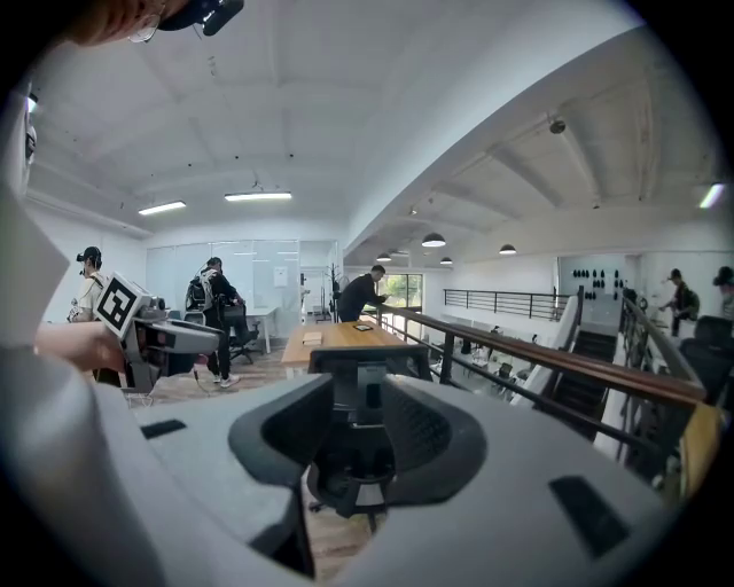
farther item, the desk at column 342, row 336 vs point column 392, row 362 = desk at column 342, row 336
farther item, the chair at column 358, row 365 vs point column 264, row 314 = point column 264, row 314
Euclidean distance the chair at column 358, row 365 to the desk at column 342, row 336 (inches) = 53
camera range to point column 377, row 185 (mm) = 1993
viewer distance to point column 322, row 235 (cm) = 393
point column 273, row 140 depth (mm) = 2112
